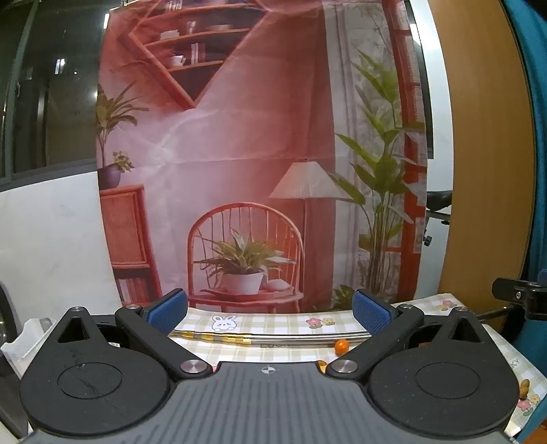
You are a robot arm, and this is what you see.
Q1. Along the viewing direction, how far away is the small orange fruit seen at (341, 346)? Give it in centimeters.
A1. 54.1 cm

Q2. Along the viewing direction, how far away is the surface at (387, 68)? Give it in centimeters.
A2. 73.0 cm

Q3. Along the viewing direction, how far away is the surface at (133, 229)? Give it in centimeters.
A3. 83.6 cm

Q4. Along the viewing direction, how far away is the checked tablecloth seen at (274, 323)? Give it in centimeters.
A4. 70.2 cm

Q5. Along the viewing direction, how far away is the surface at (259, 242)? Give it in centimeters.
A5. 87.3 cm

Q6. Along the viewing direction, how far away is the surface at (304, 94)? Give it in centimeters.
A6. 75.4 cm

